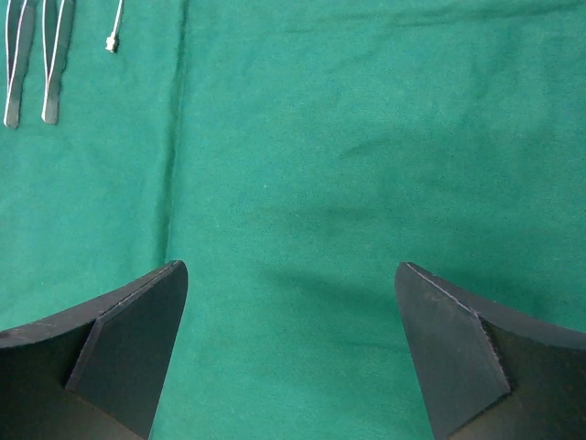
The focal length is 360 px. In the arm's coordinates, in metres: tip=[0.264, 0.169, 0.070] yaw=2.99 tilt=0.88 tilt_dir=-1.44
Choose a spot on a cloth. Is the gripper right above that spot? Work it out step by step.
Cloth: pixel (294, 148)
Going straight down, the gripper lands at: (321, 246)
Error right in the picture ≈ -0.017 m
Error up in the picture ≈ 0.058 m
Picture right, in the arm's axes = (cos(yaw), sin(yaw)) = (cos(2.99), sin(2.99)) = (-0.989, 0.151)
Picture up, in the arm's axes = (-sin(yaw), cos(yaw)) = (-0.151, -0.989)
Move = error right * picture right + error up * picture up = -0.017 * (-0.989, 0.151) + 0.058 * (-0.151, -0.989) = (0.008, -0.060) m
New position = tip + move = (0.264, 0.169) + (0.008, -0.060) = (0.272, 0.109) m
Length of the move = sqrt(0.008^2 + (-0.060)^2) = 0.061 m
Lined up (within 0.02 m)? 0.061 >= 0.02, so no
